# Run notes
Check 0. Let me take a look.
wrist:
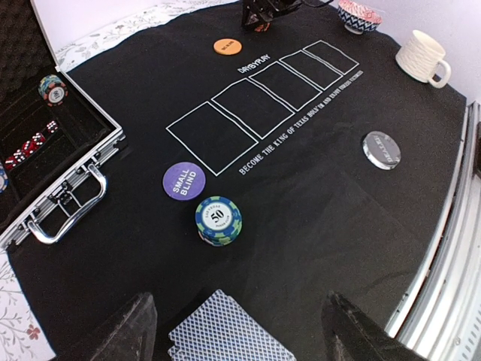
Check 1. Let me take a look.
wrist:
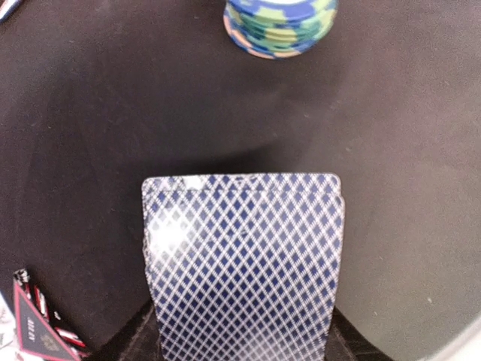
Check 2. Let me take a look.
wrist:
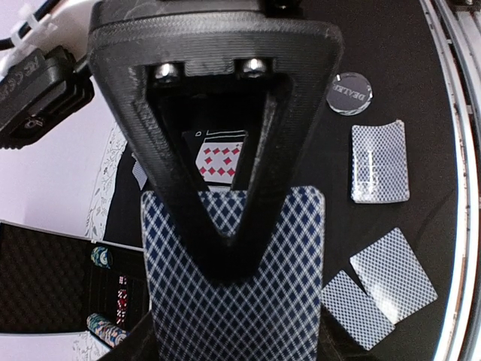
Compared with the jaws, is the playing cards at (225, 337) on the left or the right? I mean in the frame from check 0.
left
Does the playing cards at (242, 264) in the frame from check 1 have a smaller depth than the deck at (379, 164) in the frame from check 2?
yes
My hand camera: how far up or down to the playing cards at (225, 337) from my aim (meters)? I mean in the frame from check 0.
0.110 m down
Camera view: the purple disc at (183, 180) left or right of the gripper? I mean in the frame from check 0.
left
